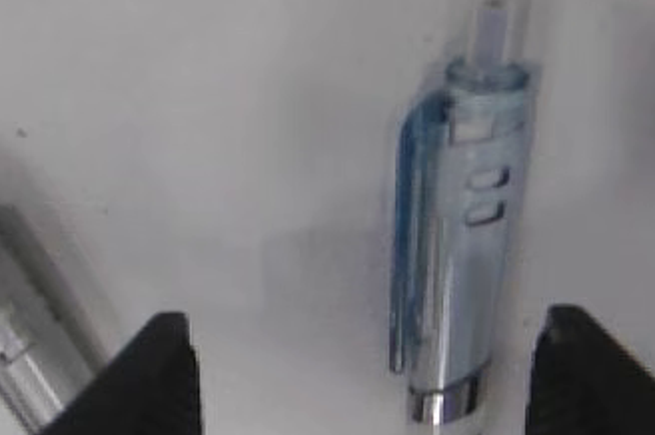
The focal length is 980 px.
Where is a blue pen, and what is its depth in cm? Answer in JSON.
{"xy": [446, 350], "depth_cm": 13.6}
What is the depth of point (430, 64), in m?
0.128
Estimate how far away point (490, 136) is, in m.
0.123
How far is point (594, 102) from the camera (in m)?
0.128
